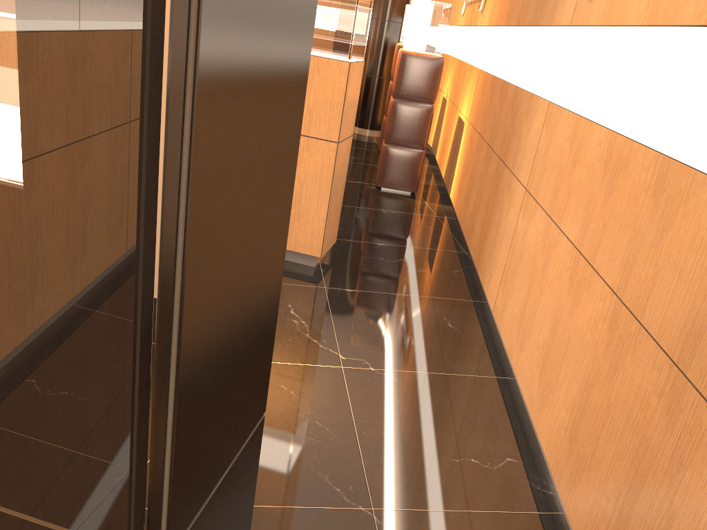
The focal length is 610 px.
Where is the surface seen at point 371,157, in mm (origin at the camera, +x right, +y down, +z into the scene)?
(252, -1477, 8423)

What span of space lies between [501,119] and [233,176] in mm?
4205

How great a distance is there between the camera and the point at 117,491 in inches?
27.5

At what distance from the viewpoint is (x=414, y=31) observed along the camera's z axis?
246 inches

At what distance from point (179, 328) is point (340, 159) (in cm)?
356

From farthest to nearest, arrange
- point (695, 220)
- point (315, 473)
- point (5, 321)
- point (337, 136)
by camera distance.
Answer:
1. point (337, 136)
2. point (315, 473)
3. point (695, 220)
4. point (5, 321)

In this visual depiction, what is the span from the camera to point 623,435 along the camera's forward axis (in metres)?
1.99

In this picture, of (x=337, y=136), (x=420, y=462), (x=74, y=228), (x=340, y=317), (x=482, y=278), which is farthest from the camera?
(x=482, y=278)

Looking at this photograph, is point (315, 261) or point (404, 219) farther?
point (404, 219)

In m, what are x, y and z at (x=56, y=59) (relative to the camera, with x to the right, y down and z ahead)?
(-0.20, -0.14, 0.41)

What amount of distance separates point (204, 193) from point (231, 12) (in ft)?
0.67

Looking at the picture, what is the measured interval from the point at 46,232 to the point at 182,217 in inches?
10.1

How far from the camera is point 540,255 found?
3.16 metres

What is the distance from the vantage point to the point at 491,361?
3557mm

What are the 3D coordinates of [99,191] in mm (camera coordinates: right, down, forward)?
(-214, -62, 515)

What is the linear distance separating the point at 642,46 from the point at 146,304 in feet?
7.61

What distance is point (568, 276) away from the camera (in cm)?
272

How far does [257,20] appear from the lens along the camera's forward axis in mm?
753

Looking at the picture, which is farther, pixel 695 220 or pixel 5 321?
pixel 695 220

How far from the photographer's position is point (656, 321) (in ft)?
6.23

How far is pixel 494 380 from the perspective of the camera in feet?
11.0

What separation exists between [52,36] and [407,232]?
5228 millimetres

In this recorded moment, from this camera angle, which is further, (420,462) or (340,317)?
(340,317)
